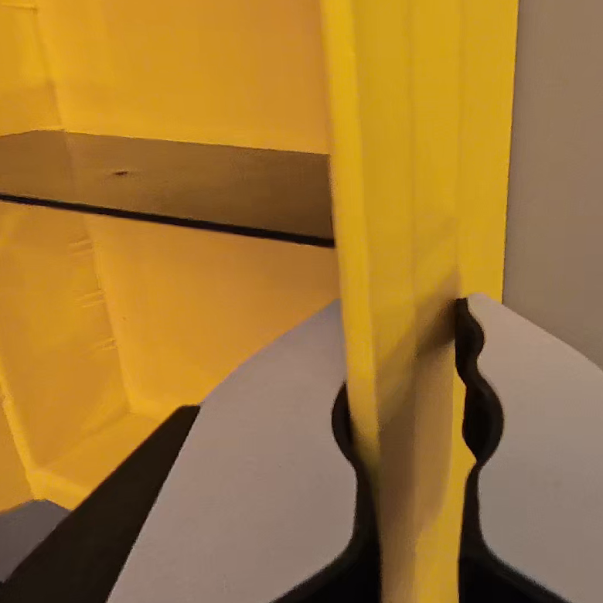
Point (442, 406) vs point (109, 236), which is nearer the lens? Point (442, 406).
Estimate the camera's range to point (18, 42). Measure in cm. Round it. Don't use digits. Twenty-four centimetres.
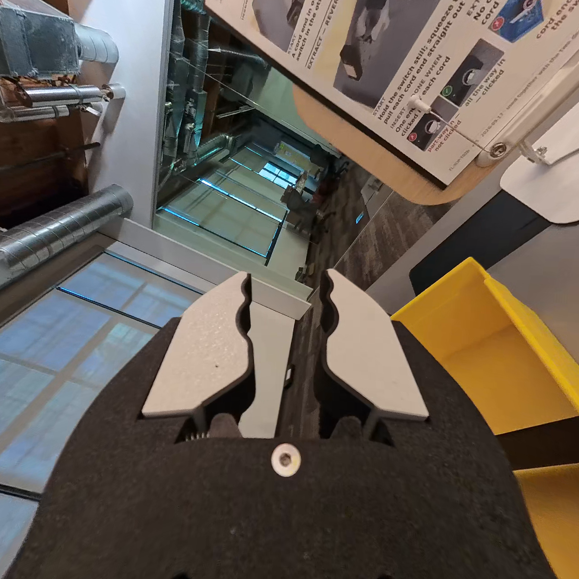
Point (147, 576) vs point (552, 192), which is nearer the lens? Point (147, 576).
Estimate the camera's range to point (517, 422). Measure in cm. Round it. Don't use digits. Twenty-three centimetres.
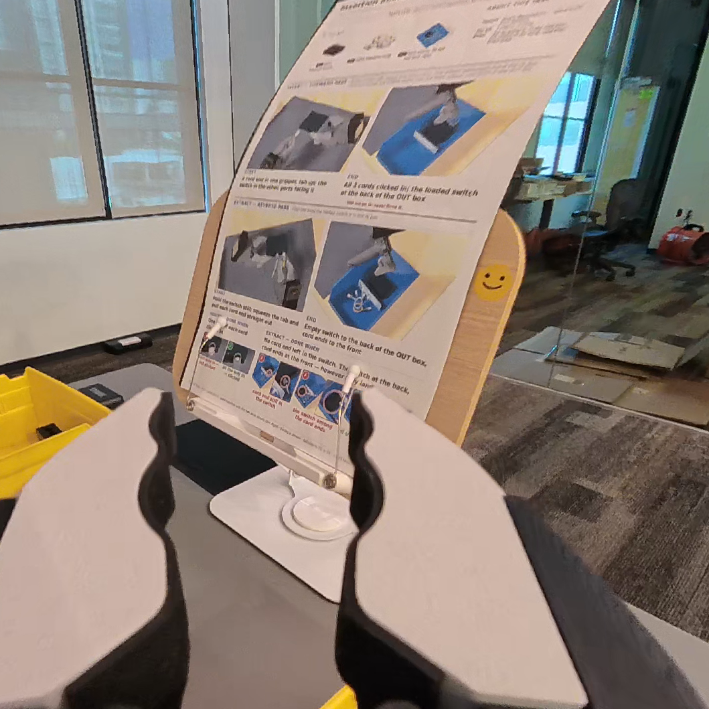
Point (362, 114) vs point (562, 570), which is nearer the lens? Point (562, 570).
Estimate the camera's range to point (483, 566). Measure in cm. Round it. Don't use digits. Eight centimetres.
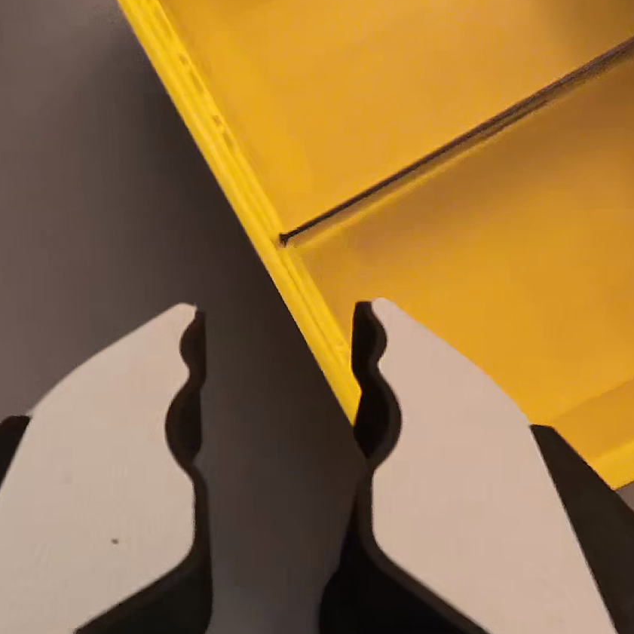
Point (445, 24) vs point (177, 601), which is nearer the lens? Point (177, 601).
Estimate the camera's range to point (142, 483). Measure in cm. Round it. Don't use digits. Eight centimetres.
